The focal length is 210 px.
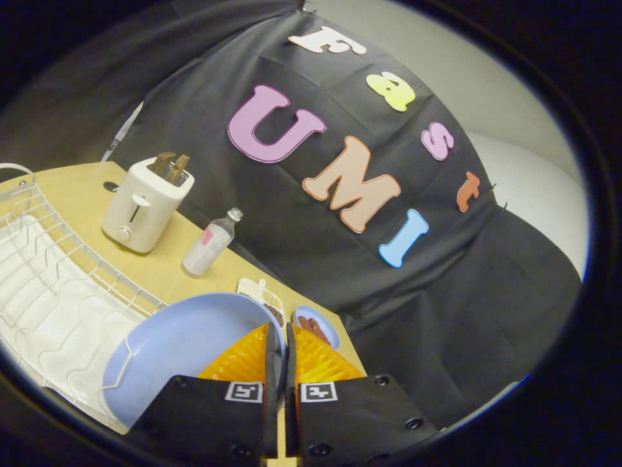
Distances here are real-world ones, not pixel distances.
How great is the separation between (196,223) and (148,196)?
45.0 centimetres

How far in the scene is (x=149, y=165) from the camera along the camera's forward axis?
316 millimetres

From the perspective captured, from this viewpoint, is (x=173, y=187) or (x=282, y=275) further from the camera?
(x=282, y=275)

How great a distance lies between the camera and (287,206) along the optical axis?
2.471 ft

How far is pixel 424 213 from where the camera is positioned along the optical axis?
2.921ft

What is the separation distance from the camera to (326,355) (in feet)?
0.305

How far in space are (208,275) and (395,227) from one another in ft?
2.474

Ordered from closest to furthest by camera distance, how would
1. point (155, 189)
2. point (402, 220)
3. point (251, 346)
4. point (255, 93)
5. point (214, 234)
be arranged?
point (251, 346)
point (155, 189)
point (214, 234)
point (255, 93)
point (402, 220)

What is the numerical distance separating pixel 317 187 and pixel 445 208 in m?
0.678

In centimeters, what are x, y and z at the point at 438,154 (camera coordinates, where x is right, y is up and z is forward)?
(63.7, 43.9, 83.1)

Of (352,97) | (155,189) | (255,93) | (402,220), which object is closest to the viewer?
(155,189)

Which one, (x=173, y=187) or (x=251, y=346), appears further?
(x=173, y=187)

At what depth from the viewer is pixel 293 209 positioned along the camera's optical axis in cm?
76.0

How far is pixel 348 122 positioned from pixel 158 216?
74.0 centimetres

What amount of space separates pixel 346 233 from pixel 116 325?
788 mm

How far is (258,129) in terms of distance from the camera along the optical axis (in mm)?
652

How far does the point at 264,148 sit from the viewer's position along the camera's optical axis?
67.6 centimetres

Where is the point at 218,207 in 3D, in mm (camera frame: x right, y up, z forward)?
(-327, 108, 700)

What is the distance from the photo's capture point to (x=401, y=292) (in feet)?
3.179

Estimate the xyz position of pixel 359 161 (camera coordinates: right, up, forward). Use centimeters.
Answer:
(19.4, 31.6, 75.9)

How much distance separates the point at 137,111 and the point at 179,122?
221 mm

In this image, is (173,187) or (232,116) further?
(232,116)

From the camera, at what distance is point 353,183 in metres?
0.779
